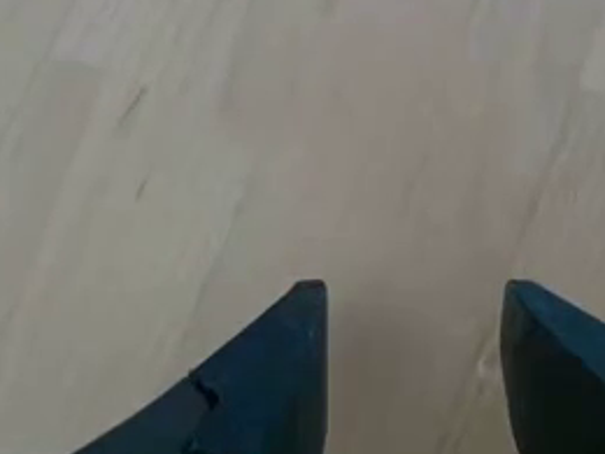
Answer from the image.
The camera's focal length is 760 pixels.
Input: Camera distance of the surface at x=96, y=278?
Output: 0.13 metres
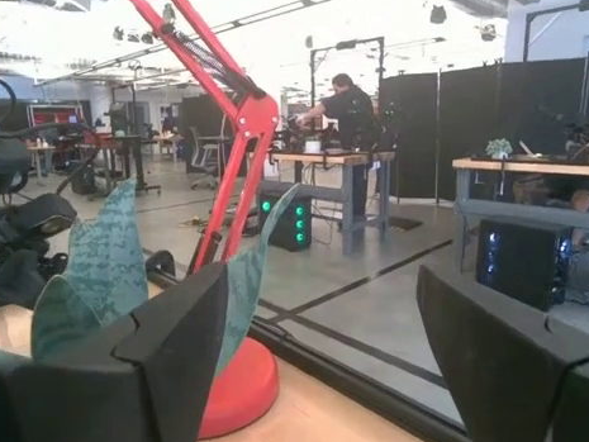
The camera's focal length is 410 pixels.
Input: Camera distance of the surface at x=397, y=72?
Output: 4.54 metres
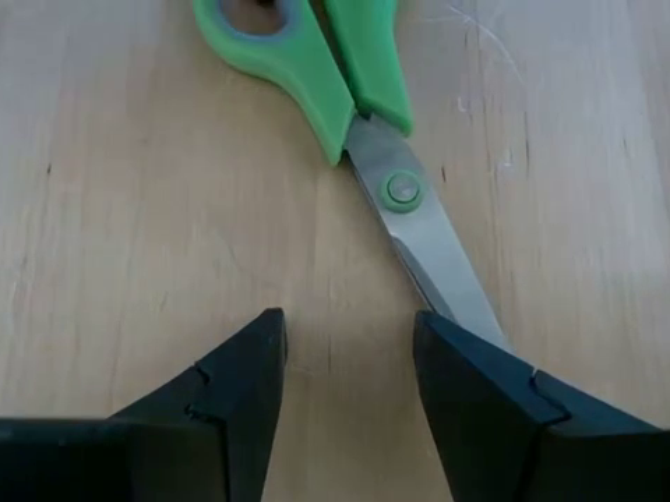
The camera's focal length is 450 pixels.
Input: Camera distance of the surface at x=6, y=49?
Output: 0.13 metres
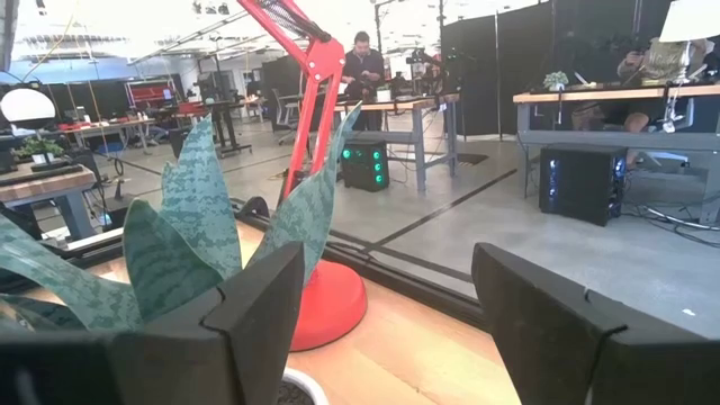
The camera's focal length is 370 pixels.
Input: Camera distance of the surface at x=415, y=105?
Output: 3.19 metres
